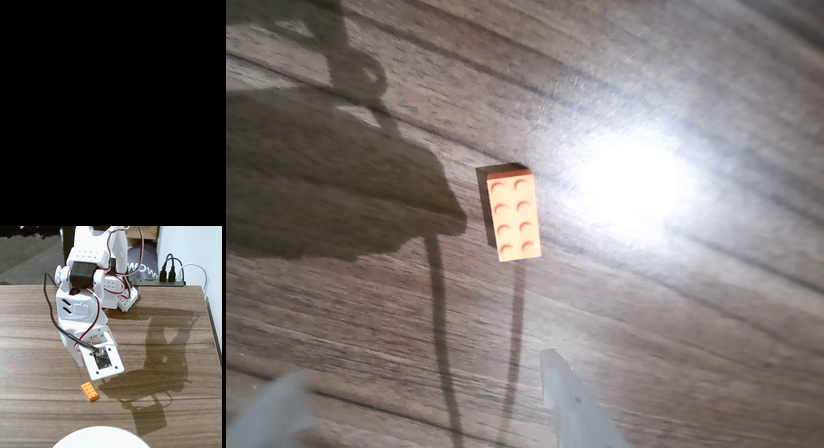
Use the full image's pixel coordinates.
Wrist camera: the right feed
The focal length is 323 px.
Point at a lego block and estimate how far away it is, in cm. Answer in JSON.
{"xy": [514, 214], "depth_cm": 12.4}
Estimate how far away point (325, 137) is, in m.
0.120
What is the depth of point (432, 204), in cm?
13.0
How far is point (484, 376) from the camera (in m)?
0.171
